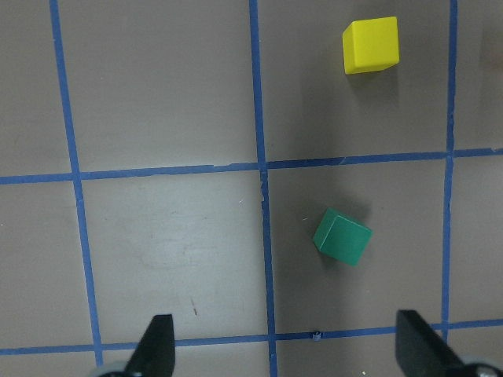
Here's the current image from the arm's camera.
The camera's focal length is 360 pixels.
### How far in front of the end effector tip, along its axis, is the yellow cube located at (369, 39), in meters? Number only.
0.264

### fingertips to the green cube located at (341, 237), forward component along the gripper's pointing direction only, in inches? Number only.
10.7

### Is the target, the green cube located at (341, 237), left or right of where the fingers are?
right

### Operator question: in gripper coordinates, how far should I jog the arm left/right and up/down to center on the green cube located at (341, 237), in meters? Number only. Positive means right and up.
[0.092, -0.028]

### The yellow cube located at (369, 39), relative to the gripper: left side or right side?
right

